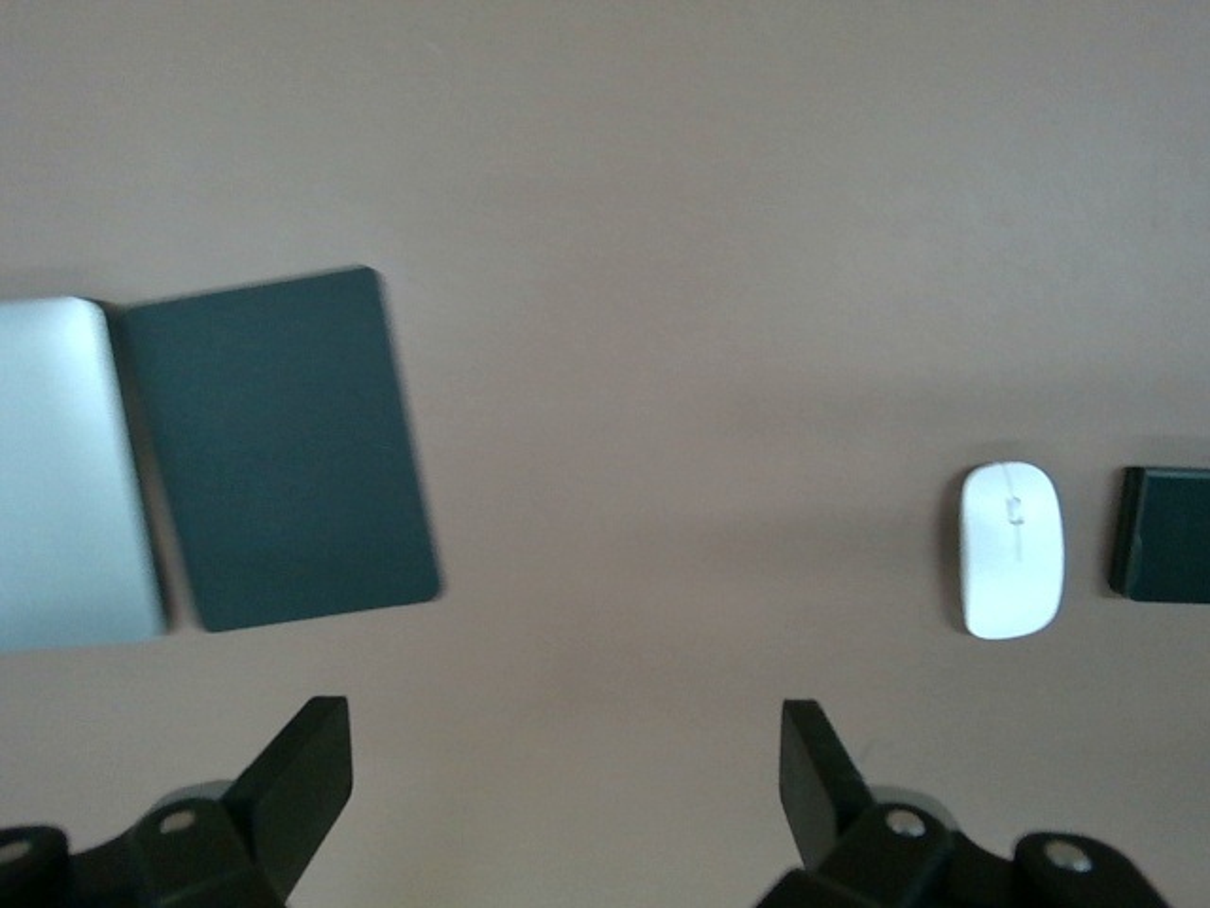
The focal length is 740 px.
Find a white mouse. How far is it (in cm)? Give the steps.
Pixel: (1010, 502)
Edges: (1012, 462), (1012, 636)
Apparent size = 636 - 462 = 174 px
True size ≈ 11.0 cm
Depth = focal length × true size / apparent size = 740 × 11.0 / 174 = 46.8 cm
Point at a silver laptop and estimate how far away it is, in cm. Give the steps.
Pixel: (78, 568)
Edges: (57, 300), (82, 643)
Apparent size = √((82 - 57)² + (643 - 300)²) = 344 px
True size ≈ 21.3 cm
Depth = focal length × true size / apparent size = 740 × 21.3 / 344 = 45.8 cm
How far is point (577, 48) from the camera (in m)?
0.410
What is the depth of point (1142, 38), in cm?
41.1
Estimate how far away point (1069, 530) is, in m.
0.461
